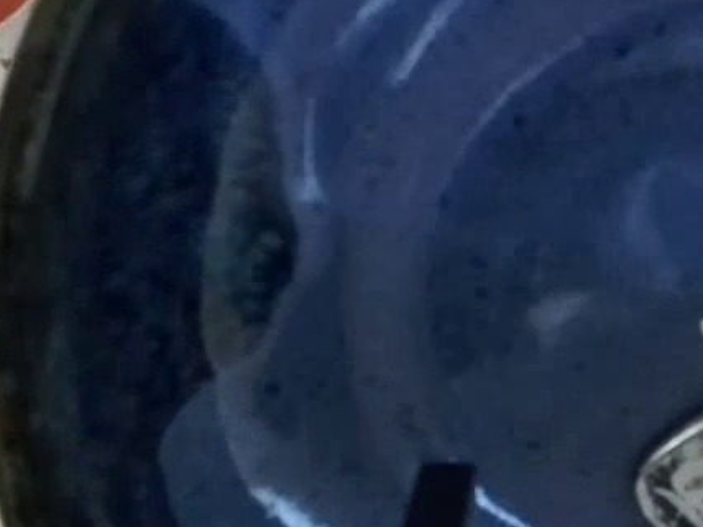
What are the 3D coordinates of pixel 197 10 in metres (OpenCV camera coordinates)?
(-0.017, -0.029, 0.152)

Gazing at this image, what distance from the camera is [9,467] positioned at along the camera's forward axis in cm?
15.0

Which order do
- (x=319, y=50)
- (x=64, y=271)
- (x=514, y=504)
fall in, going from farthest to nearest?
(x=514, y=504), (x=319, y=50), (x=64, y=271)

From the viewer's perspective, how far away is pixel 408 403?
19.6 cm

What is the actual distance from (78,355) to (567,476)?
86 mm

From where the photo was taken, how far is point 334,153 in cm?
17.9

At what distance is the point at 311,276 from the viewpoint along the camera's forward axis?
18.4cm

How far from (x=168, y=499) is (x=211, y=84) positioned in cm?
5.6

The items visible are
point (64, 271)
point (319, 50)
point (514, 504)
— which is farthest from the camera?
point (514, 504)

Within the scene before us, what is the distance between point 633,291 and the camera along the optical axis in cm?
18.9

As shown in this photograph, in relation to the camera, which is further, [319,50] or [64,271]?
[319,50]

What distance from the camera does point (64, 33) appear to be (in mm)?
131

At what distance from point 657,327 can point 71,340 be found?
0.294ft

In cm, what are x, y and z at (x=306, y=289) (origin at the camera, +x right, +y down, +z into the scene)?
(-0.6, 0.4, 18.4)

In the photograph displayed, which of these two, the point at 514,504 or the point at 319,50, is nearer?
the point at 319,50

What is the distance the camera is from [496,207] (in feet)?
0.609

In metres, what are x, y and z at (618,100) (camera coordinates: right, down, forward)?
(0.039, -0.024, 0.178)

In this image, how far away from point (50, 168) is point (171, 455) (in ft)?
0.156

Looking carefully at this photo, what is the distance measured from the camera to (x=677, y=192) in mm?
182

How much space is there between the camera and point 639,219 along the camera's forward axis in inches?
7.26

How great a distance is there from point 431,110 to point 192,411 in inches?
2.13

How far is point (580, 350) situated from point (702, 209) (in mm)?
30
